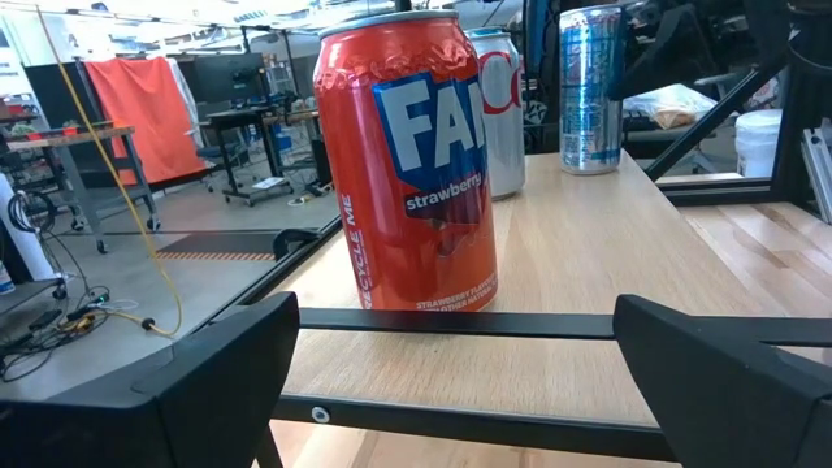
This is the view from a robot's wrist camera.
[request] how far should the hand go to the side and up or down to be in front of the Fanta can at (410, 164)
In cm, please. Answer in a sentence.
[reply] Pointing the fingers straight at the Fanta can at (410, 164) calls for a shift of 1.4cm left and 2.4cm up.
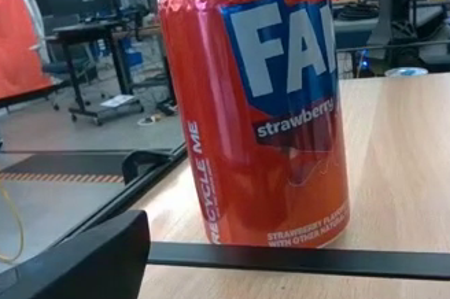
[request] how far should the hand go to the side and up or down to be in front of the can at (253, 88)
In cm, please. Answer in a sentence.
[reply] Pointing the fingers straight at the can at (253, 88) calls for a shift of 1.9cm left and 2.4cm up.
